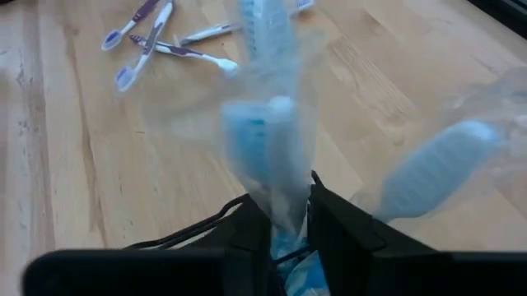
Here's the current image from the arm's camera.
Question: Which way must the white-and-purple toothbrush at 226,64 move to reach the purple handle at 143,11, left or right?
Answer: left

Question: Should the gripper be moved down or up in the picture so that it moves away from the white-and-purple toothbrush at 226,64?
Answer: down

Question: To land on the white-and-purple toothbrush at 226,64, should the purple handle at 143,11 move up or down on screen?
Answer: down

